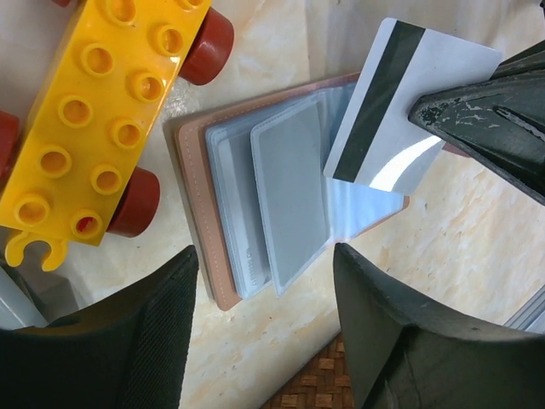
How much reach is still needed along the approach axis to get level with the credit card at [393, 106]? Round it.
7 cm or so.

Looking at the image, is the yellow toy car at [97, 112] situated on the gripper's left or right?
It's left for the yellow toy car at [97, 112].

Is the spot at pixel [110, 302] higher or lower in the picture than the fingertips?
The spot at pixel [110, 302] is lower in the picture.

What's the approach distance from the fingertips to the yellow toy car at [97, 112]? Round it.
Something like 1 cm.

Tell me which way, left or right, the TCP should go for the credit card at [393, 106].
Right!

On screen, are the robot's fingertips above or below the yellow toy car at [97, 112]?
In the 2D image, the robot's fingertips are below the yellow toy car at [97, 112].

